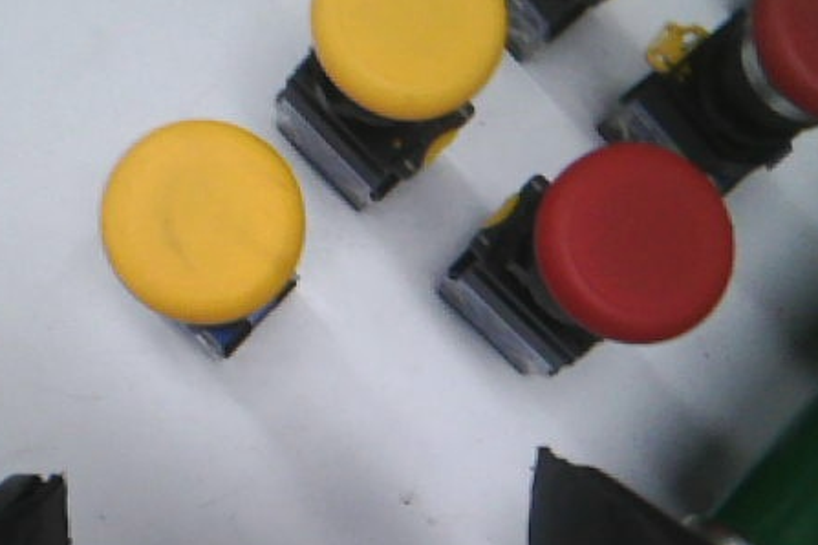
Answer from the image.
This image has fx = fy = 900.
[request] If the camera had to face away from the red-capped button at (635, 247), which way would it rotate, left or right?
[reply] left
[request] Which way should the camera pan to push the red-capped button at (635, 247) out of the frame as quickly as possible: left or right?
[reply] left
